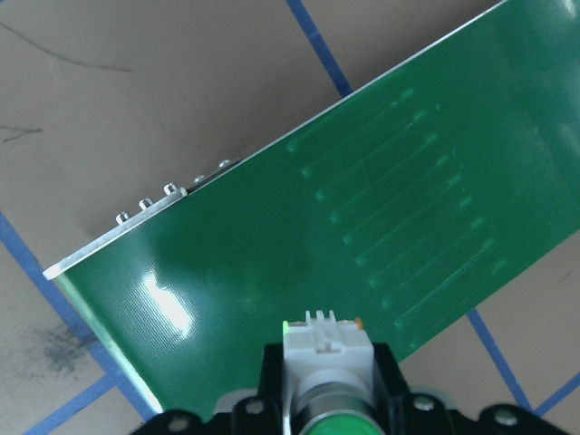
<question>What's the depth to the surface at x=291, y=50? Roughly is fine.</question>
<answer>297 mm</answer>
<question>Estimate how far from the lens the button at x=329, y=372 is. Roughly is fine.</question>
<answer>140 mm</answer>
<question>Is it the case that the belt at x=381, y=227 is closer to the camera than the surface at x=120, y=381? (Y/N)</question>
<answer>Y</answer>
